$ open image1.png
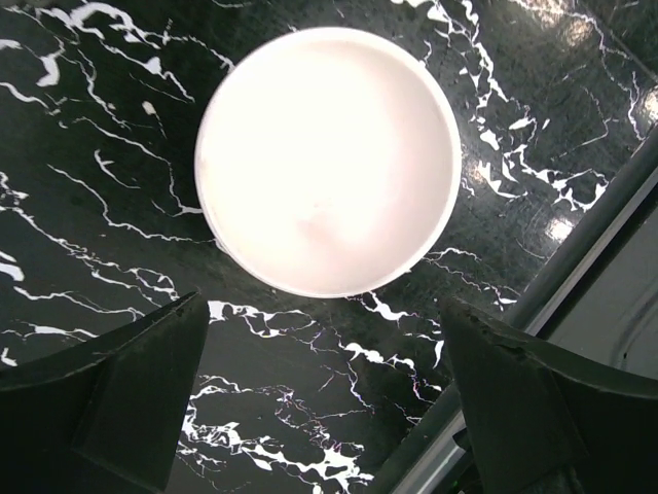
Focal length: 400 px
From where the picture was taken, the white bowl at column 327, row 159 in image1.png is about 22 centimeters away.
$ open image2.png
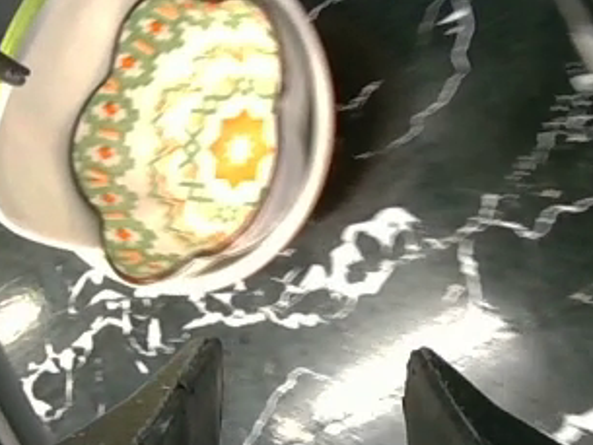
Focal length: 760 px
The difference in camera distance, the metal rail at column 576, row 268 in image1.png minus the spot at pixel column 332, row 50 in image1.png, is 11 centimeters.
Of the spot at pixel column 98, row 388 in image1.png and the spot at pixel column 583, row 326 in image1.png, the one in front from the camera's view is the spot at pixel column 98, row 388 in image1.png.
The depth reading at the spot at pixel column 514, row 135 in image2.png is 27 centimeters.
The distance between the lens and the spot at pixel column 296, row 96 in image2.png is 23 centimeters.
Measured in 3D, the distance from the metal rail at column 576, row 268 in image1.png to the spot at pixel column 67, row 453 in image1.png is 30 centimeters.
